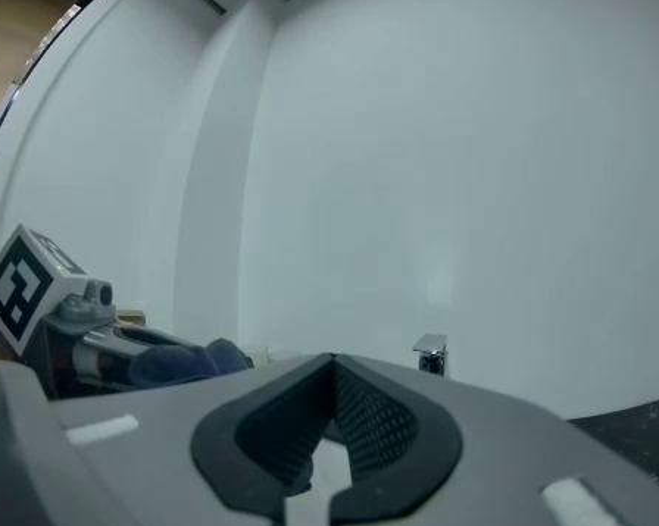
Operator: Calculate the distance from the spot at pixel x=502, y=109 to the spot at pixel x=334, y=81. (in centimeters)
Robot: ~46.8 cm
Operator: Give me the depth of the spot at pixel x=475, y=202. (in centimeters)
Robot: ~35.4 cm
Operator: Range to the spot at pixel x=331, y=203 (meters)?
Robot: ~0.508 m
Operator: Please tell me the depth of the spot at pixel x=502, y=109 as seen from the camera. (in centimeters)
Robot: ~32.3 cm
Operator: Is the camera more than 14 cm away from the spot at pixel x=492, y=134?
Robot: yes
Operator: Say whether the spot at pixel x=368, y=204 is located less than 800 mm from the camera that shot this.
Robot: yes
